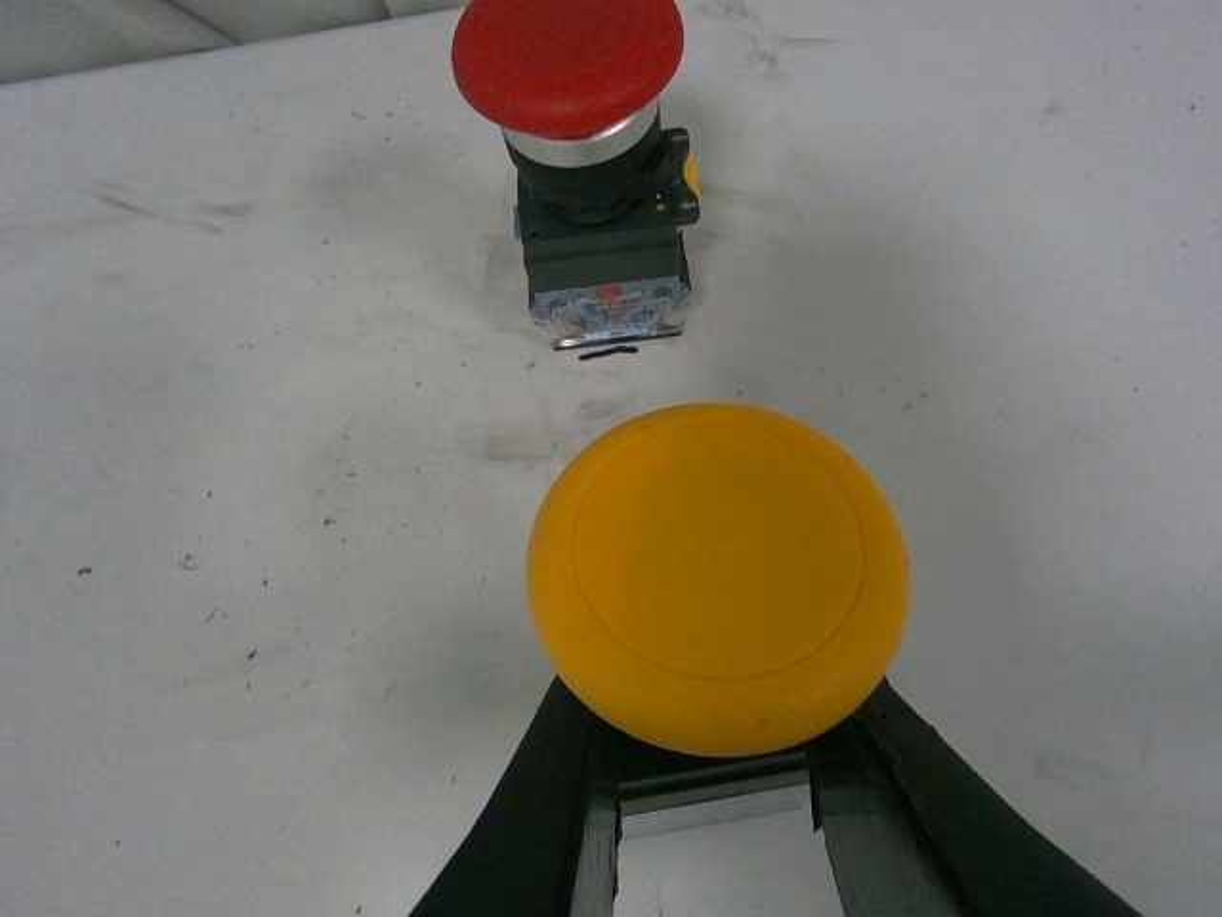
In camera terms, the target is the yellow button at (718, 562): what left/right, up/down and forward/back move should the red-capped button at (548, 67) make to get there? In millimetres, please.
right: 20, down: 73 and back: 47
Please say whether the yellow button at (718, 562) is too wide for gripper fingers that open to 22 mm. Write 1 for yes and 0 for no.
1
